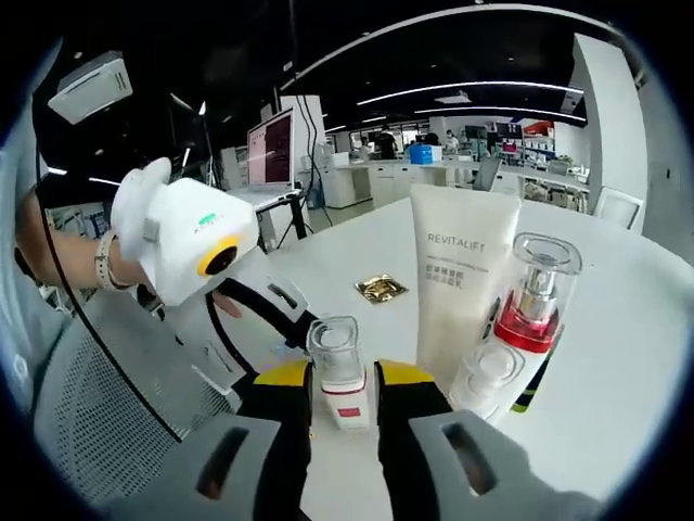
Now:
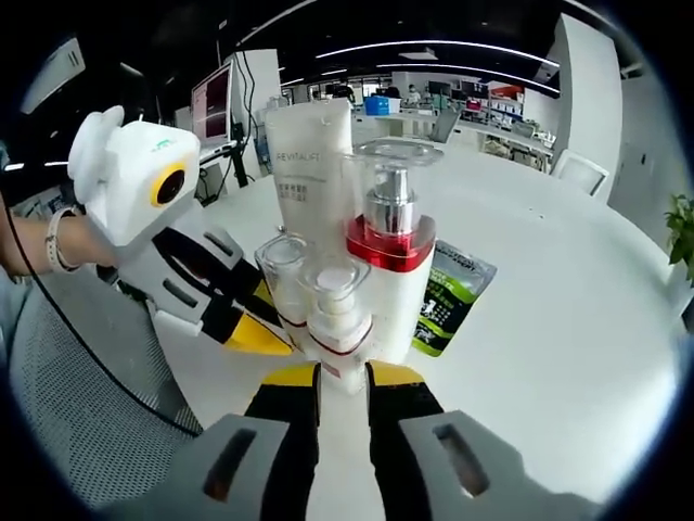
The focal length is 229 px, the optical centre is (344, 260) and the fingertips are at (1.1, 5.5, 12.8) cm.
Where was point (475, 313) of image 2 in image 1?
[551, 370]
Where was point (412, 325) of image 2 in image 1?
[520, 392]
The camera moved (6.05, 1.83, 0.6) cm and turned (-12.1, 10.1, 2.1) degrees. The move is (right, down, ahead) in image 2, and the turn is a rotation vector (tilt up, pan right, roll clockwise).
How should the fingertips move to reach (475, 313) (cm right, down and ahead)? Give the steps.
Same point in image 1: (551, 370)
Lens distortion: too large to triangulate
Depth by eye ≈ 20.6 cm
Right of the camera ≈ 13.7 cm
Down from the camera ≈ 5.5 cm
From the fingertips = (right, down, depth) - fingertips = (13.7, 5.5, 20.6) - (1.1, 5.5, 12.8) = (12.6, 0.0, 7.8) cm
Between the fingers? no
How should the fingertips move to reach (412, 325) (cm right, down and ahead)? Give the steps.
Same point in image 1: (520, 392)
Lens distortion: too large to triangulate
Depth by eye ≈ 13.5 cm
Right of the camera ≈ 4.3 cm
Down from the camera ≈ 4.0 cm
From the fingertips = (right, down, depth) - fingertips = (4.3, 4.0, 13.5) - (1.1, 5.5, 12.8) = (3.2, -1.5, 0.7) cm
Between the fingers? maybe
